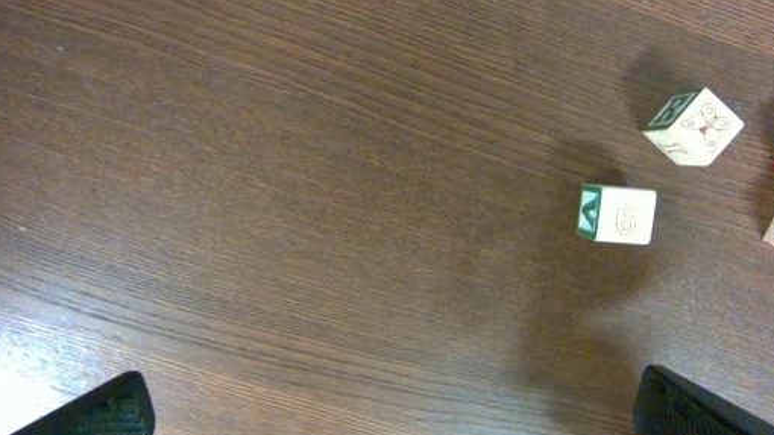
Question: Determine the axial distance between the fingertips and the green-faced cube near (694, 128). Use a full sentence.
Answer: Only counting the approach direction, the green-faced cube near (694, 128) is forward of the fingertip plane by 18.7 cm.

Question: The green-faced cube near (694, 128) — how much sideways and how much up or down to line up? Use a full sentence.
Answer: The in-plane displacement between the gripper axis and the green-faced cube near (694, 128) amounts to 15.9 cm to the right and 0.3 cm up.

